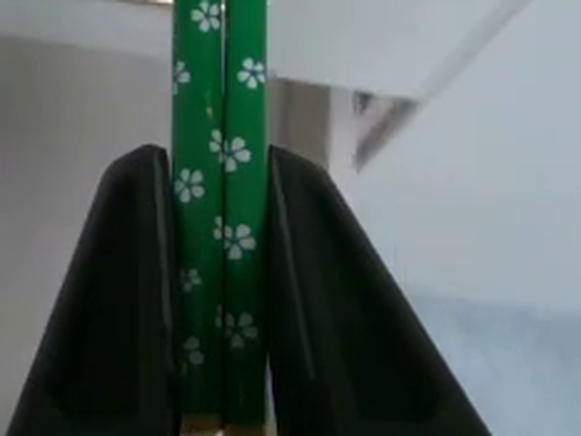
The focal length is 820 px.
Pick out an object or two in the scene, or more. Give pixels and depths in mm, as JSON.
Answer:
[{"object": "open drawer", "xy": [33, 245], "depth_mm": 637}]

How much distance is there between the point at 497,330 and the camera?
107.6cm

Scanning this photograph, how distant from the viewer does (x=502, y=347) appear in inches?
42.22

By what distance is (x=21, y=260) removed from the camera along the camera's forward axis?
2.077 feet

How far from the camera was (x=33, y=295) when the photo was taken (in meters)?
0.622

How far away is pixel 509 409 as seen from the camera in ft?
3.457

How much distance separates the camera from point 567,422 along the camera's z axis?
1068mm

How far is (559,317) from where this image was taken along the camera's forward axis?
3.609ft
